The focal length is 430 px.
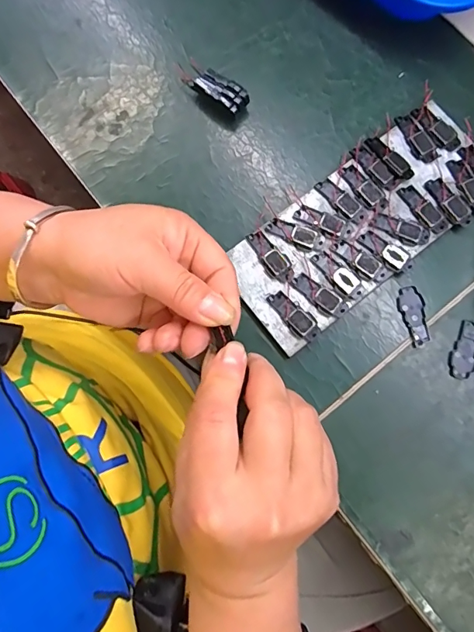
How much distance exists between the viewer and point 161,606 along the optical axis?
0.846 ft

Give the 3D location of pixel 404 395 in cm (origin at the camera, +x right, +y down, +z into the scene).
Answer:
(10.7, 4.9, 28.4)

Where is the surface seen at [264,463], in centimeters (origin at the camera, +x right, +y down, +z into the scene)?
(1.2, 6.3, 19.5)

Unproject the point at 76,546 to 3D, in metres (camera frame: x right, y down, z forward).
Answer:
(-0.081, 0.115, 0.227)

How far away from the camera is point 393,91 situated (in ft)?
1.01

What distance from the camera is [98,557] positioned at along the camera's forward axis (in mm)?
234

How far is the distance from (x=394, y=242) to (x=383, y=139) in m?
0.08

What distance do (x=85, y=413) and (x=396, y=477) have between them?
203 mm

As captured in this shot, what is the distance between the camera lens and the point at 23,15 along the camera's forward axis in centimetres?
31.3

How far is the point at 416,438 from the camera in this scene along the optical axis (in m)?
0.28

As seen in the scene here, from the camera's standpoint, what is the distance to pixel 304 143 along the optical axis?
0.30m

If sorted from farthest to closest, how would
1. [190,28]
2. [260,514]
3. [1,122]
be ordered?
1. [1,122]
2. [190,28]
3. [260,514]

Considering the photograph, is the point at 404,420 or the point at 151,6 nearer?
the point at 404,420

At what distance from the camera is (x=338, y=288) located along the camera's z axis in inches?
11.10

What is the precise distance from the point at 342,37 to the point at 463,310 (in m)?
0.22

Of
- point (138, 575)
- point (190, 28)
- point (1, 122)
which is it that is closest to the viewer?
point (138, 575)

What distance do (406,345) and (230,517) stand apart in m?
0.17

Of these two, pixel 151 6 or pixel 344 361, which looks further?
pixel 151 6

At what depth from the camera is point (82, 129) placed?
30.0 cm

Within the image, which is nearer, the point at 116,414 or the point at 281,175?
the point at 281,175

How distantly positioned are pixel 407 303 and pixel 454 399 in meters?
0.07

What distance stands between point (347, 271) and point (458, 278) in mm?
80

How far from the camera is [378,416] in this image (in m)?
0.28
